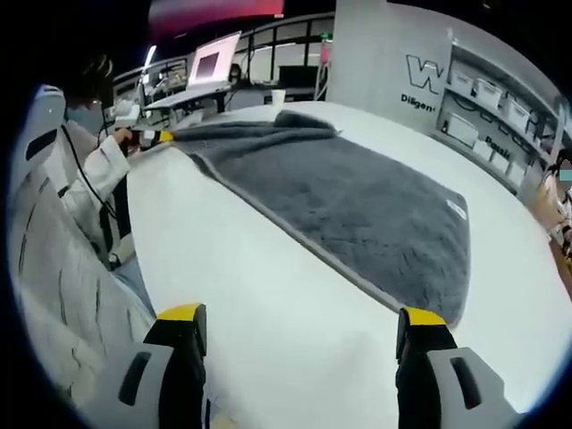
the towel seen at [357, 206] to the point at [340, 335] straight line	0.173 m.
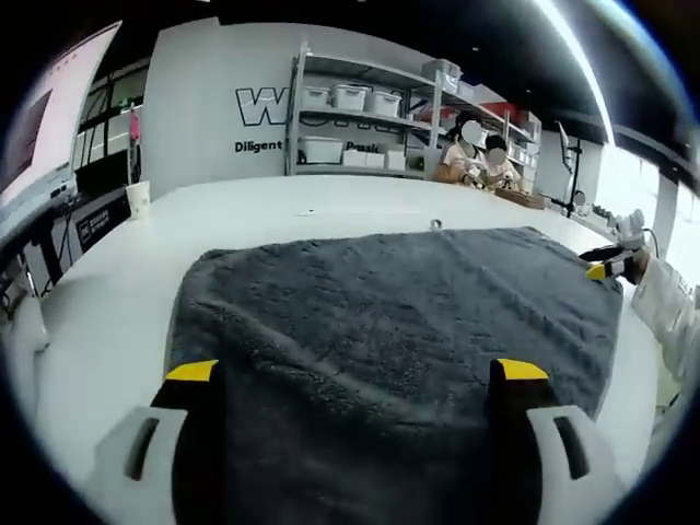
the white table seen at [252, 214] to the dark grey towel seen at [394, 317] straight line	0.324 m.
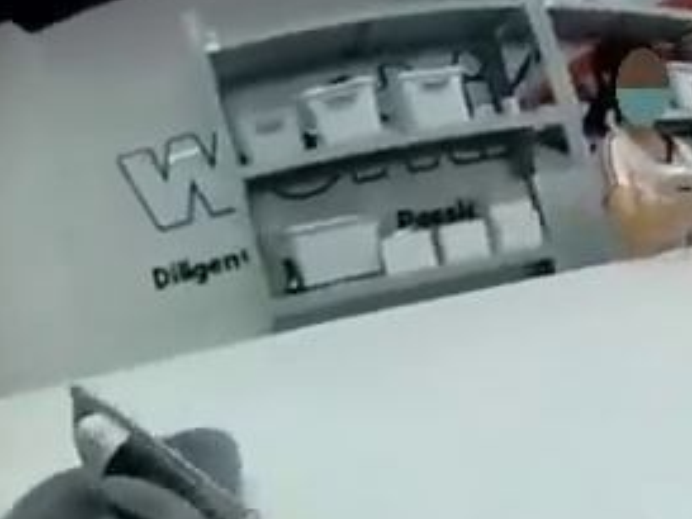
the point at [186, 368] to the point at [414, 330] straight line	0.403 m.
